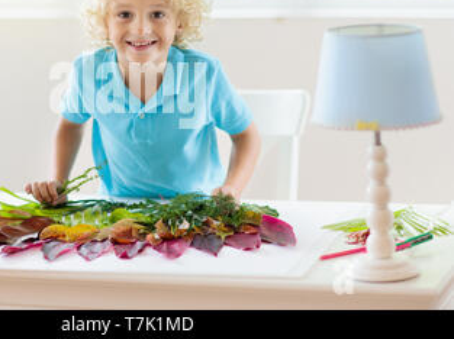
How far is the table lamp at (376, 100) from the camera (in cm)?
227.1
